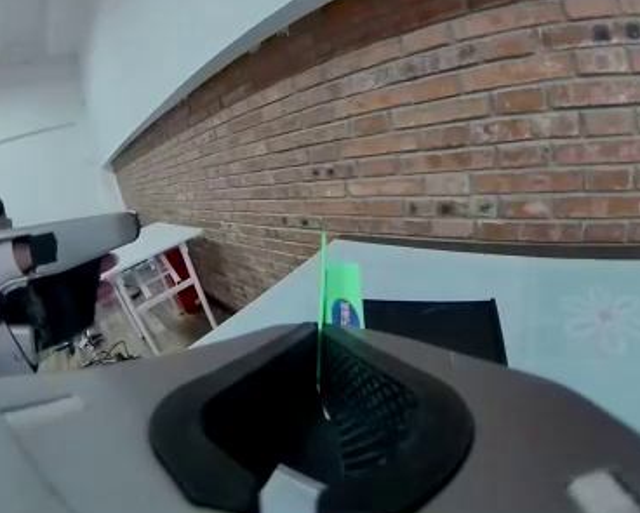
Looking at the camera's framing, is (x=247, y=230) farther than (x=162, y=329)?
No

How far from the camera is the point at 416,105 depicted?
519 mm

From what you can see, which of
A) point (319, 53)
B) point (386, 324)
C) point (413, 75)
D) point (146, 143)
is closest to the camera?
point (386, 324)

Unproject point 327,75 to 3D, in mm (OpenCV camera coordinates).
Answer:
(22, -492, 606)

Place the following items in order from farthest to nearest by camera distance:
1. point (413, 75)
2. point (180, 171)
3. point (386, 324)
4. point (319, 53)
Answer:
1. point (180, 171)
2. point (319, 53)
3. point (413, 75)
4. point (386, 324)

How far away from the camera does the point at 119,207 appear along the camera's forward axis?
3.007 m

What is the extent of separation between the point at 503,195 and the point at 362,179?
36.9cm

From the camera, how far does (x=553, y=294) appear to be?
14.64 inches

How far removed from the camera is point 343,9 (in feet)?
1.569

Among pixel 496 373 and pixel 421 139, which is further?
pixel 421 139

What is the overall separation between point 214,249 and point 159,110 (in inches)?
34.02

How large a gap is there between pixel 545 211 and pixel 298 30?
2.649 feet

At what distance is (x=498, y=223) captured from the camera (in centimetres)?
54.3

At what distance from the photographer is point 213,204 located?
133.0 centimetres

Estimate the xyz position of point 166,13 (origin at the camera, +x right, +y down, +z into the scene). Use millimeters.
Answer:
(-660, -964, 690)

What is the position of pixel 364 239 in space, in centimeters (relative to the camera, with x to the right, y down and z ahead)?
(13.3, -5.0, 78.0)

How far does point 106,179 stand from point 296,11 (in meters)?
3.687

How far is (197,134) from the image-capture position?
1138 millimetres

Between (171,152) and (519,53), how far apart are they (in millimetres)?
1735

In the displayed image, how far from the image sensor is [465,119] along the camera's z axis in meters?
0.473

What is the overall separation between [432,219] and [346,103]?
0.387 m

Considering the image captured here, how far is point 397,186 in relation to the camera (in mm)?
657

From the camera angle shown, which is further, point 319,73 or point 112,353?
point 112,353
